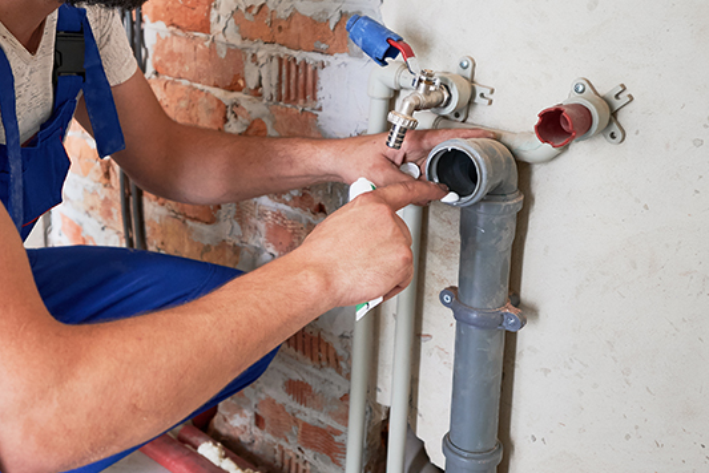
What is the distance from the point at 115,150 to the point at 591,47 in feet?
2.11

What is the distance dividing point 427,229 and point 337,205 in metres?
0.14

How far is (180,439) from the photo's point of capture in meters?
1.50

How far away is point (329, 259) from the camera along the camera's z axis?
2.95 ft

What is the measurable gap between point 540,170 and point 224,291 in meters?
0.40

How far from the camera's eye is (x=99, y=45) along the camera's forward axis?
1.16 metres

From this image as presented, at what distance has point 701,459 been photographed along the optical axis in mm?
1009

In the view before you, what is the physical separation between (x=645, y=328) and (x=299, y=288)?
39 centimetres

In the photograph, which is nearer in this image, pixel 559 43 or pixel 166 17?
pixel 559 43

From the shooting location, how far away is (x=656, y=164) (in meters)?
0.93

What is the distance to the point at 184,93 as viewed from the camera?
135 cm

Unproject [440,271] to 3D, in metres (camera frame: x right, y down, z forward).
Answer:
(0.11, 0.04, 1.14)

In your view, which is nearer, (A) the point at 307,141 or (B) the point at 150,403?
(B) the point at 150,403

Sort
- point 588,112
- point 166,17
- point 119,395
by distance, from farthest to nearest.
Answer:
1. point 166,17
2. point 588,112
3. point 119,395

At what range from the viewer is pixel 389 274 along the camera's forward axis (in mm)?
916

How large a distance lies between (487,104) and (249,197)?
368mm

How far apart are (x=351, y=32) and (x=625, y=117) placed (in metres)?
0.33

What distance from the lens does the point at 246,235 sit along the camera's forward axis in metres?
1.35

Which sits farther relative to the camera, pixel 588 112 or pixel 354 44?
pixel 354 44

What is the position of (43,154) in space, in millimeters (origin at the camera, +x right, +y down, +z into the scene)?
(-405, -105, 1057)

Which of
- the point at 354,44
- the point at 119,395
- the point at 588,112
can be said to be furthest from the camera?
the point at 354,44

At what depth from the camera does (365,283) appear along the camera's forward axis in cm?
91

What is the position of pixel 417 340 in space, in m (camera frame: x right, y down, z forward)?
(0.08, 0.14, 1.20)
